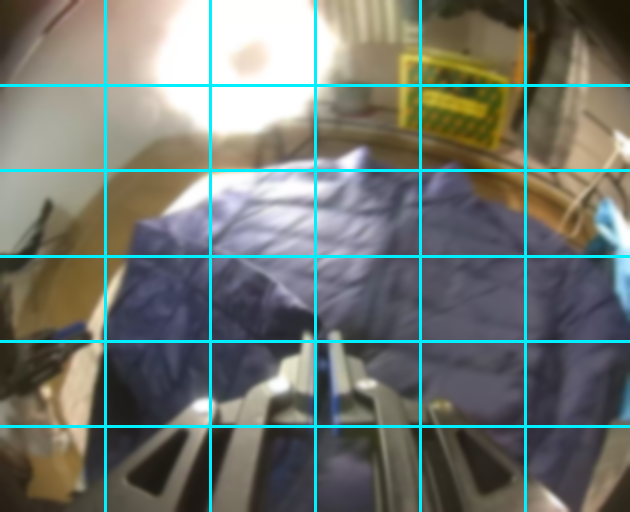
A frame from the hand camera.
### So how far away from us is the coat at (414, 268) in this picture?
24.9 cm

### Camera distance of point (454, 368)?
18.2 cm

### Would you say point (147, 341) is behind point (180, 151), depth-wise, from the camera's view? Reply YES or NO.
NO

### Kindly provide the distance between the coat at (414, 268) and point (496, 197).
89.2 cm

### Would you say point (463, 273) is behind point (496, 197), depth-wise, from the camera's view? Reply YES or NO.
NO

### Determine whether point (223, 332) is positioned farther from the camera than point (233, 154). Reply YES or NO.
NO

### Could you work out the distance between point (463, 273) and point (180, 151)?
197.3 cm

